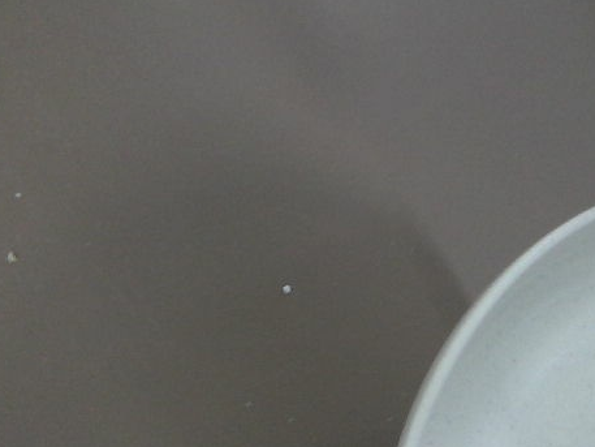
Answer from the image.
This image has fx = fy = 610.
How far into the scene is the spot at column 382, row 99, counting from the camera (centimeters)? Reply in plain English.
33.0 cm, roughly.
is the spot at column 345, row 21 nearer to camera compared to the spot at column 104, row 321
no
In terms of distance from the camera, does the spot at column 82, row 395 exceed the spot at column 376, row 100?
no
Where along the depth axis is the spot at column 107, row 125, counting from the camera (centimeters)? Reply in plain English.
I'd estimate 29.5 cm.
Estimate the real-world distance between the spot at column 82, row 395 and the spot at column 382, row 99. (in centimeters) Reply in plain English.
I'd say 21.0 cm.
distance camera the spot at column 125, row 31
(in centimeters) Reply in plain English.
The spot at column 125, row 31 sits about 30.3 cm away.
